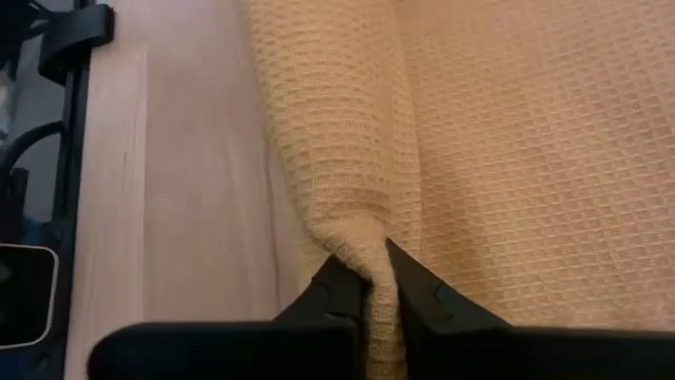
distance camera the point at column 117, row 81 Roughly 19.5 cm.
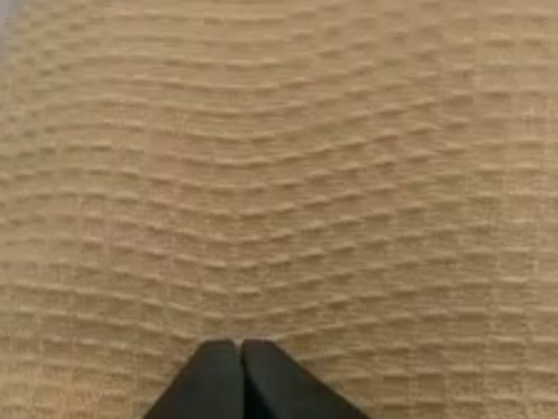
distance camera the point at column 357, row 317 Roughly 11.3 cm.
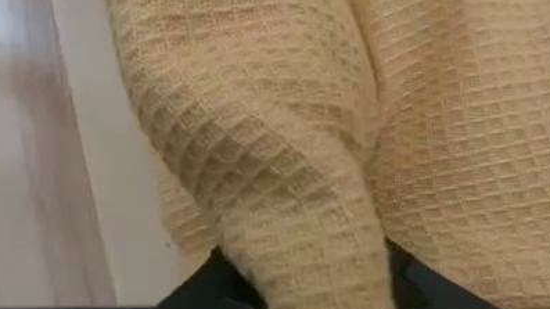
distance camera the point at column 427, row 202 Roughly 10.4 cm.
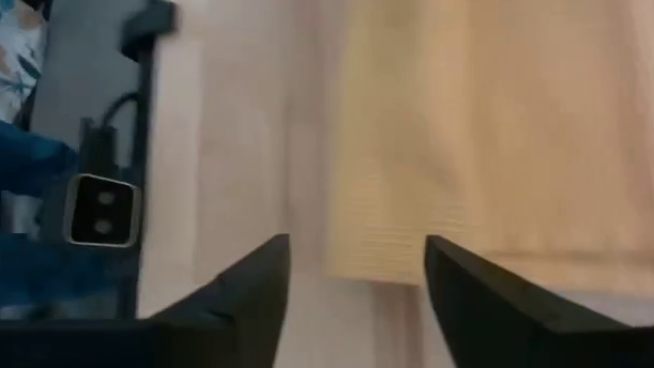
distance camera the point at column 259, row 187 Roughly 21.6 cm.
